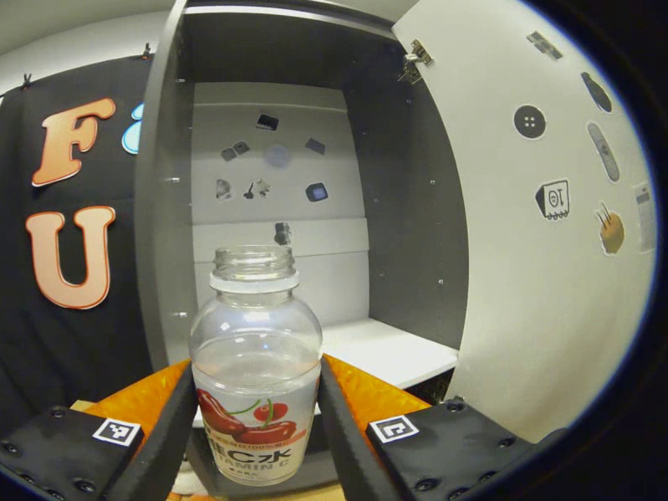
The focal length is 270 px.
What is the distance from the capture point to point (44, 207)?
37.4 centimetres

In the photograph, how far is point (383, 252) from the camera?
20.30 inches

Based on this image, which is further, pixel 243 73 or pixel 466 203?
pixel 243 73

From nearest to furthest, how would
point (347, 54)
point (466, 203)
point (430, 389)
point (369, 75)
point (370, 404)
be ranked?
1. point (370, 404)
2. point (466, 203)
3. point (430, 389)
4. point (347, 54)
5. point (369, 75)

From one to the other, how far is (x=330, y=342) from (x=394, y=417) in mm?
361

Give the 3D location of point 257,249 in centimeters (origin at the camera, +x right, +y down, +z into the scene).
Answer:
(-3.3, 0.0, 11.3)

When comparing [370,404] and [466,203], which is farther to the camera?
[466,203]

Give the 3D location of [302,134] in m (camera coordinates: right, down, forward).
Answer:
(-0.055, -0.281, 0.516)

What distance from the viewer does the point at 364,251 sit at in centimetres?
55.6

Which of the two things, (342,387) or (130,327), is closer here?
(342,387)

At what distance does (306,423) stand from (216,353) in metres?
0.072

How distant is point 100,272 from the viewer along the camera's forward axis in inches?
17.71

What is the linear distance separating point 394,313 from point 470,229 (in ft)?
0.812

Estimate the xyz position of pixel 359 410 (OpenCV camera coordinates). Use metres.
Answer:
(0.017, 0.074, 0.092)

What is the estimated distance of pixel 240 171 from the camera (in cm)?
46.3

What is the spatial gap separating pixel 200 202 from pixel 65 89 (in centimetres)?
82.3

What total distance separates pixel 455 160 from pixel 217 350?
363 mm

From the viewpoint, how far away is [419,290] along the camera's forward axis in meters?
0.423

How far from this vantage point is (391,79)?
0.384 meters

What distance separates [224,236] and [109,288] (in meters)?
0.361

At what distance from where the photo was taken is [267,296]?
11.0 centimetres

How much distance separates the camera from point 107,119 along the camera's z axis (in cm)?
45.9

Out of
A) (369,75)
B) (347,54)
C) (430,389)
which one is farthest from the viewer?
(369,75)
